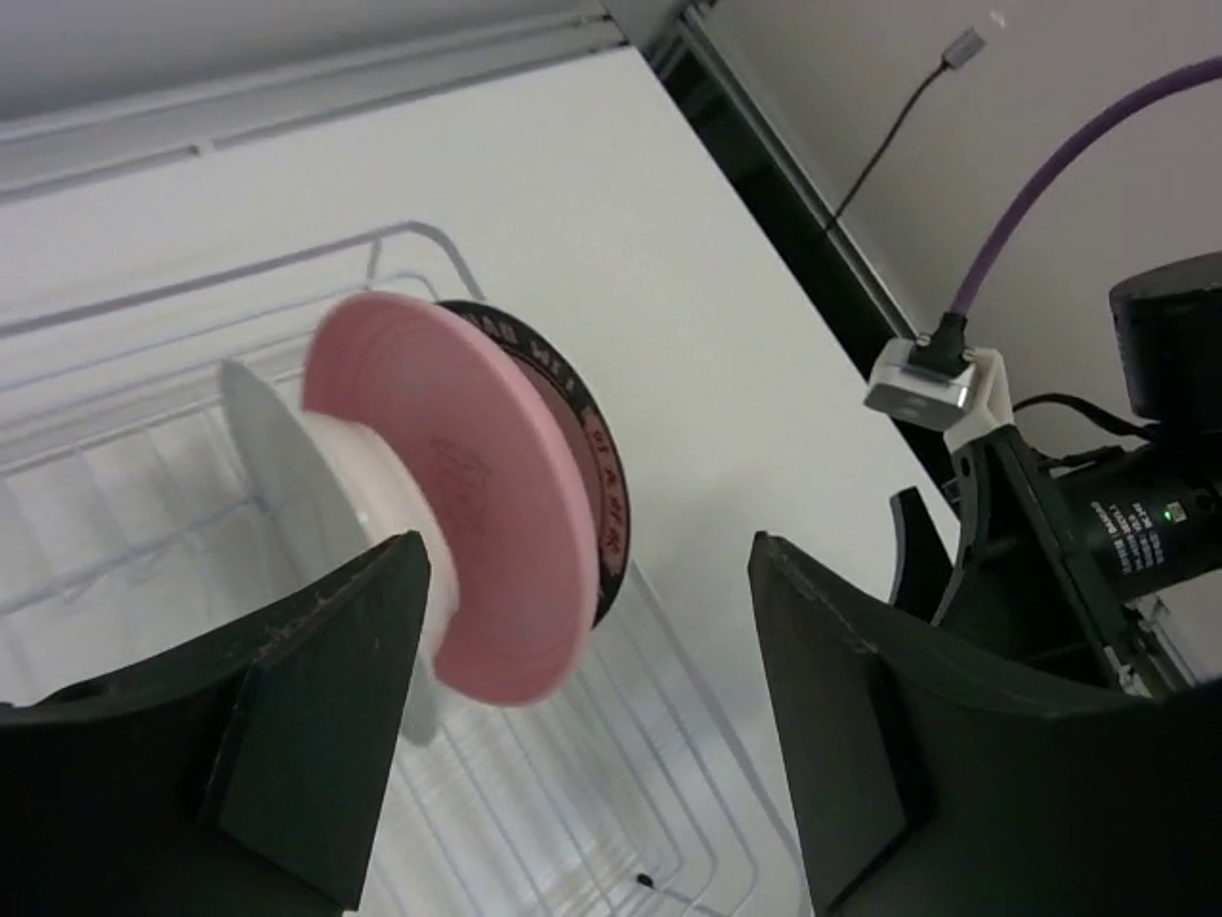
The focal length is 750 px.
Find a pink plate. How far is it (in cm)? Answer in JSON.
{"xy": [396, 363], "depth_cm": 34.2}
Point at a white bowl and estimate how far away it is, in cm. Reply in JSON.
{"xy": [333, 482], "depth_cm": 27.2}
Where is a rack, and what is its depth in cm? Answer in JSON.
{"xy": [613, 797], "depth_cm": 45.1}
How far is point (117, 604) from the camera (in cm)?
35.8
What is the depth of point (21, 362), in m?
0.370
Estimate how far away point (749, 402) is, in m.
0.605
